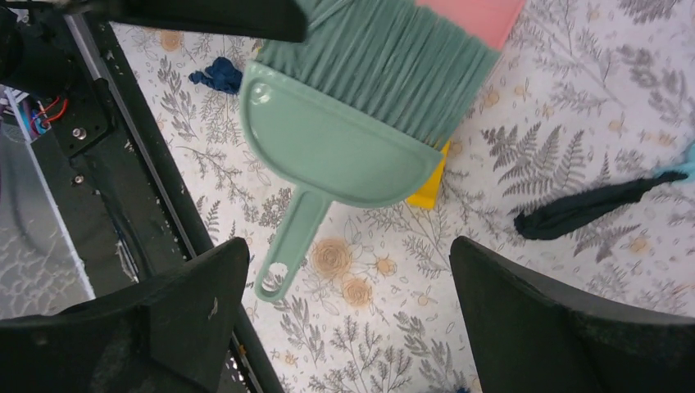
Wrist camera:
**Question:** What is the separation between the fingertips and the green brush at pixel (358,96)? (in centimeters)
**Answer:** 8.8 centimeters

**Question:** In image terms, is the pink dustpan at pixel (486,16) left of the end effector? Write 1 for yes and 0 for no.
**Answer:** 0

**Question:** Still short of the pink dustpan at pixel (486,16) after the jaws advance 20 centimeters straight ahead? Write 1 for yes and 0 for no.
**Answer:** 1

